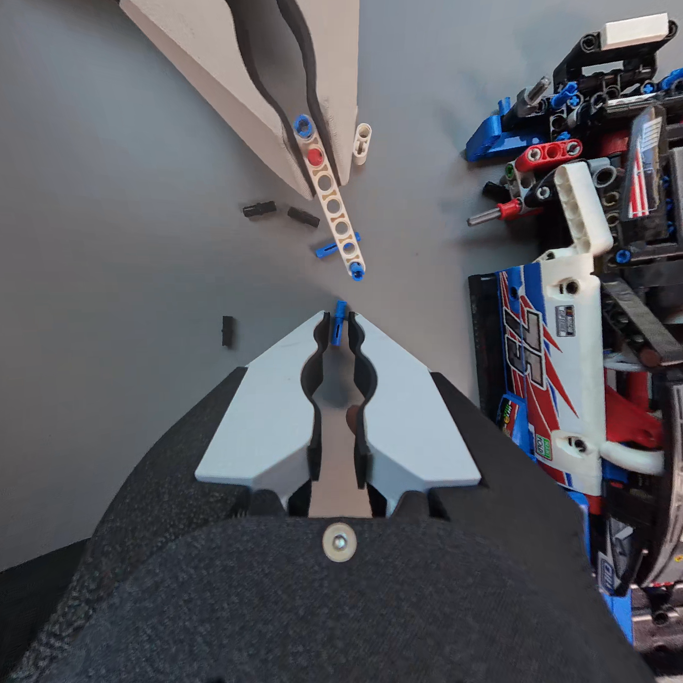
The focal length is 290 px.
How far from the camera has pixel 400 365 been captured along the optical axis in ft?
0.320

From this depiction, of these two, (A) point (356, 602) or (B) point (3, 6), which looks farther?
(B) point (3, 6)

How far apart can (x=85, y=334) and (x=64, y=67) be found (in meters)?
0.131

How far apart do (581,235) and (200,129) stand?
0.179 meters

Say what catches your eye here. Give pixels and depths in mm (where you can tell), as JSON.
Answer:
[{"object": "blue pin", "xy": [338, 322], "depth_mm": 152}, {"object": "pinned white beam", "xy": [334, 207]}]

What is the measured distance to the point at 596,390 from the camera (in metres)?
0.111

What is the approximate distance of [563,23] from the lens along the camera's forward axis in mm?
138

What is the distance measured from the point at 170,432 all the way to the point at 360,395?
0.103 meters

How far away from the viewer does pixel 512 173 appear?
0.428 ft

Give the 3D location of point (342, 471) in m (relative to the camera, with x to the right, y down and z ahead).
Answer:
(0.001, 0.075, 0.166)

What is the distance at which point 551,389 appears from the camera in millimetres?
121

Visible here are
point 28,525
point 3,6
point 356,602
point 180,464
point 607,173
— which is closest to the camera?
point 356,602

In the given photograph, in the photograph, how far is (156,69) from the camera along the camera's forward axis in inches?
5.52

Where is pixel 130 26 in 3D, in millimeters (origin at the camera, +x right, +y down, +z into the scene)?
(-101, -151, 138)

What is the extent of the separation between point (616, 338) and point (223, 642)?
5.99 inches

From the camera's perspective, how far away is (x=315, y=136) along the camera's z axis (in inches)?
3.52

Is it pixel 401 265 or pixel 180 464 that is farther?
pixel 401 265

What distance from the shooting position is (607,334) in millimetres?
117
